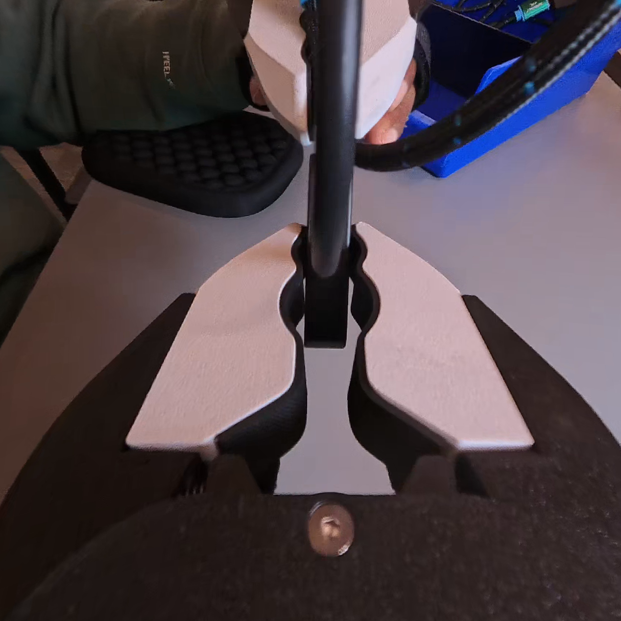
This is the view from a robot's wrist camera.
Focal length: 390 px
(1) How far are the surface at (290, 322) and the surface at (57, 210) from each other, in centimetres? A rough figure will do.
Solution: Best guess: 88 centimetres.
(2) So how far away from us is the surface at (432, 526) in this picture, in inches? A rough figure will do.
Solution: I'd say 2 inches.
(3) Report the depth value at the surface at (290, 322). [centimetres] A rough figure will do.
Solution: Close to 10 centimetres.
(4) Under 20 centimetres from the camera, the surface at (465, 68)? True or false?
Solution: false
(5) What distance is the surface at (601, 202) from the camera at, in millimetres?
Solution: About 315 millimetres from the camera.
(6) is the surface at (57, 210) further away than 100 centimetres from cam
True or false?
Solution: false
